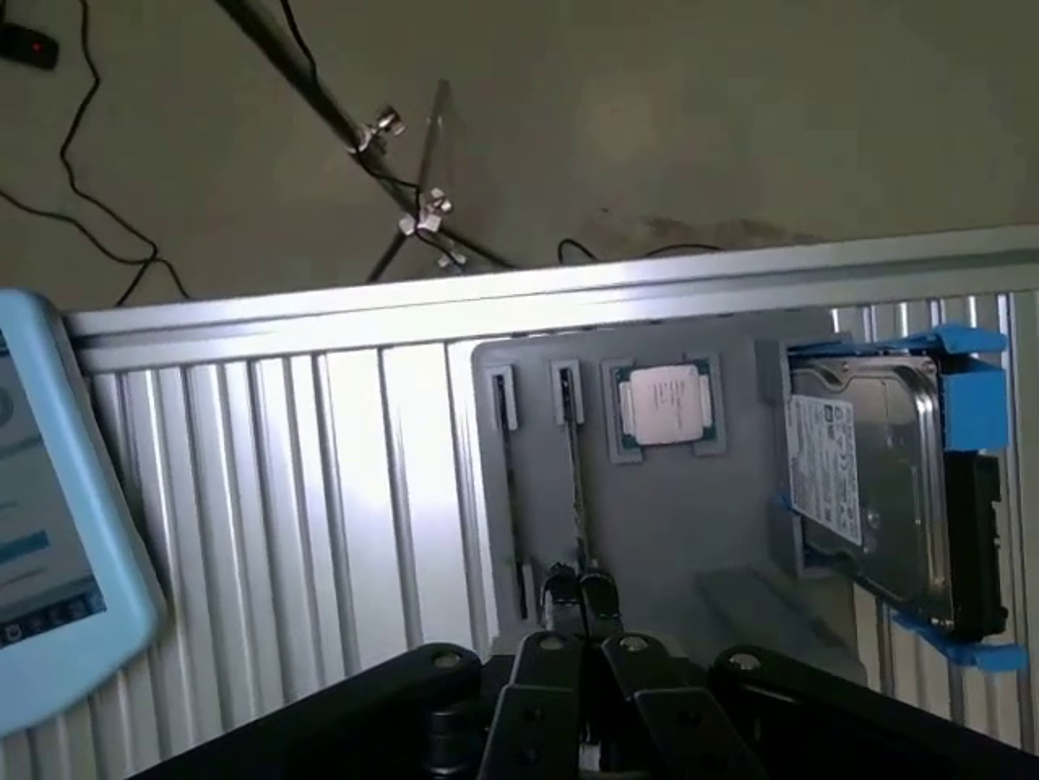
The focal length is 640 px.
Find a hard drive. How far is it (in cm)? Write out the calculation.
Pixel: (900, 512)
Endpoints: (887, 355), (901, 611)
Span in the image = sqrt((901 - 887)**2 + (611 - 355)**2) = 256 px
True span ~ 9.9 cm
Distance from the camera = focal length * true span / span in the image = 640 * 9.9 / 256 = 24.8 cm
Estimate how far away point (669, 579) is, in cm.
36.5
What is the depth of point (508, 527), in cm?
35.9
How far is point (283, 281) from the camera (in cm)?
126.1
